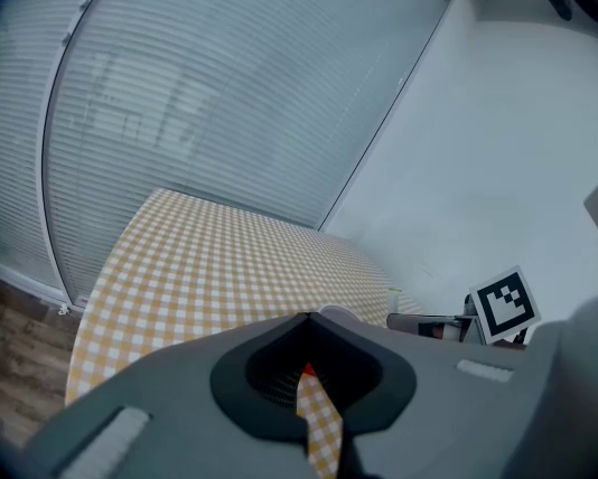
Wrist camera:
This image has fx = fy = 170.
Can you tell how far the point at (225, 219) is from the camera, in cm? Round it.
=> 41 cm or so.
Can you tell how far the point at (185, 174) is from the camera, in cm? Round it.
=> 41 cm or so.
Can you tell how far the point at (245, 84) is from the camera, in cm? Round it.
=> 34 cm or so.
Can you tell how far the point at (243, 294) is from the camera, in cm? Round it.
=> 24 cm or so.
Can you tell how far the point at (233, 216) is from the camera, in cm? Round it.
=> 44 cm or so.
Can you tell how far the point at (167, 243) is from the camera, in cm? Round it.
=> 24 cm or so.
